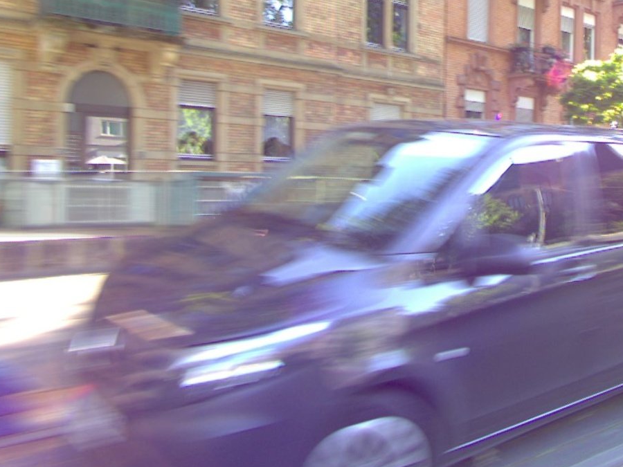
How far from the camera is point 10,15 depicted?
46.4 feet

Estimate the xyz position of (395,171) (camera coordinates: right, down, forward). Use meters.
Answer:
(0.62, -0.44, 4.92)

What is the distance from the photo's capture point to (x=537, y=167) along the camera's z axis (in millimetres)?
3921

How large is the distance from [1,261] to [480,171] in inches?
287

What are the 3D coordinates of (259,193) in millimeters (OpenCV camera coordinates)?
(-310, -244, 4280)

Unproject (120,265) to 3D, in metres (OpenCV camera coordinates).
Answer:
(-0.88, 0.14, 3.34)

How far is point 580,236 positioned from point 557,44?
21.7m

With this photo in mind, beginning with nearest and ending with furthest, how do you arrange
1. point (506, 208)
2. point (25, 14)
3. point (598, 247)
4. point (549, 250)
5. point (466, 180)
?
point (466, 180), point (549, 250), point (598, 247), point (506, 208), point (25, 14)

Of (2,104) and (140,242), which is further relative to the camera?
(2,104)

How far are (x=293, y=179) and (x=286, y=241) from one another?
1261 mm

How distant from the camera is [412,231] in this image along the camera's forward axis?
3.02 m

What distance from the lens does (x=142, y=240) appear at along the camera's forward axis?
3.75 metres

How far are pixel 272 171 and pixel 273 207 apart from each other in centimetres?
41

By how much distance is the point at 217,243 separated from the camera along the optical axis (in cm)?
322

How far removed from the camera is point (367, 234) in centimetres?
314

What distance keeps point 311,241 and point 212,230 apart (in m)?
0.55

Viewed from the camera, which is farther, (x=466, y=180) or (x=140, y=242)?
(x=140, y=242)

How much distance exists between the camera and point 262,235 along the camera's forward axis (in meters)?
3.22

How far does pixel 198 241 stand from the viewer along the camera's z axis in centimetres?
339

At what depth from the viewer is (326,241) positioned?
3105 millimetres

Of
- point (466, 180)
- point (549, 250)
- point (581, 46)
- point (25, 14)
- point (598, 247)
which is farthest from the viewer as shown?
point (581, 46)

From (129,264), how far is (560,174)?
2.35m

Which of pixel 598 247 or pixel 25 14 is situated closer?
pixel 598 247
